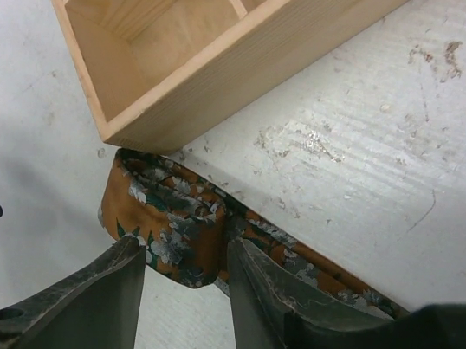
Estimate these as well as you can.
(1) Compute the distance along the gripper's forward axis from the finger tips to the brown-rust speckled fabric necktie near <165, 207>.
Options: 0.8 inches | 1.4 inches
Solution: 0.8 inches
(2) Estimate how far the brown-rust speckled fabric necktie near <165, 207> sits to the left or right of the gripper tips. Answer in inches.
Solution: Left 0.3 inches.
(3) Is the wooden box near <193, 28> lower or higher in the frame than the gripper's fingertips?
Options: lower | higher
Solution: higher
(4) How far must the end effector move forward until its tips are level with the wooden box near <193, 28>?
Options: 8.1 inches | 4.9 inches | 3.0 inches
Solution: 4.9 inches
